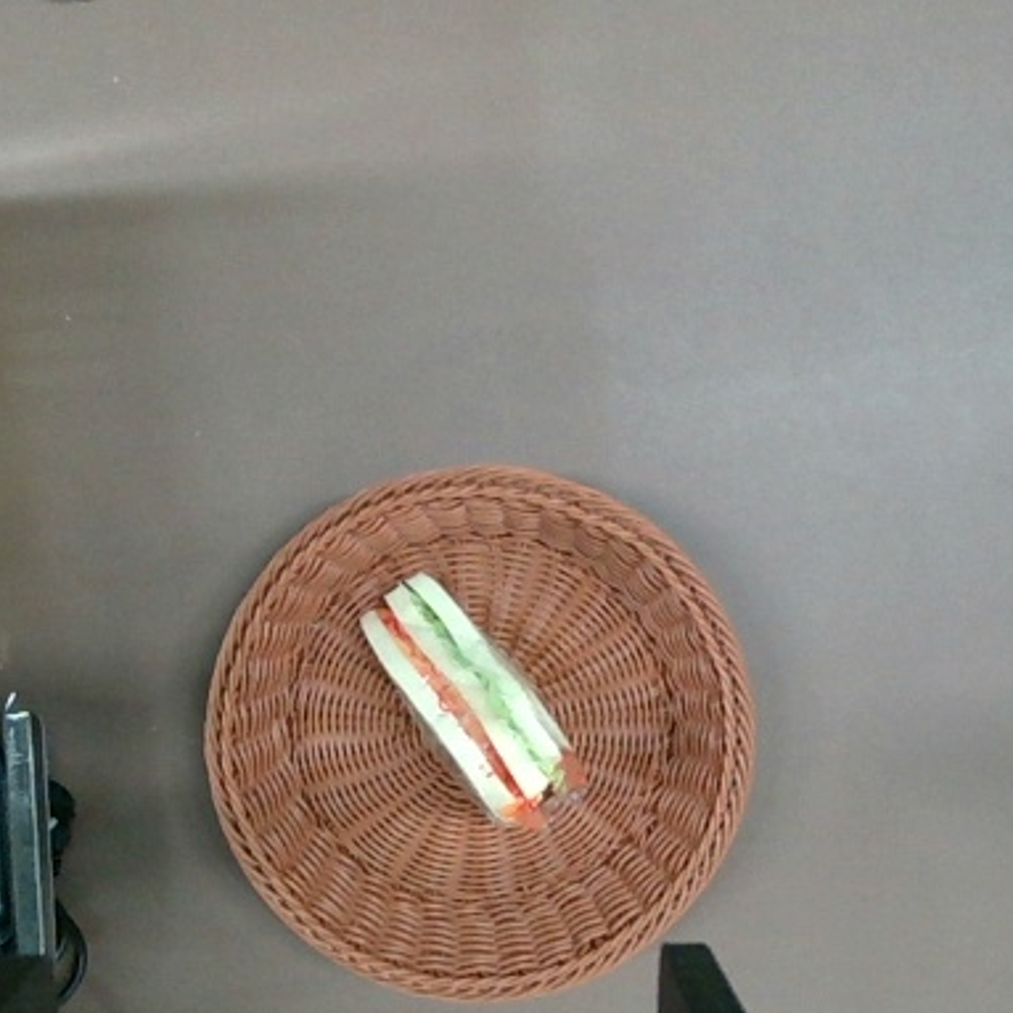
Edge to edge, how wide is the basket located at (310, 845)? 292 mm.
please estimate depth for the bread located at (472, 699) 506 mm.
Depth estimate for the basket located at (310, 845), please. 586 mm.
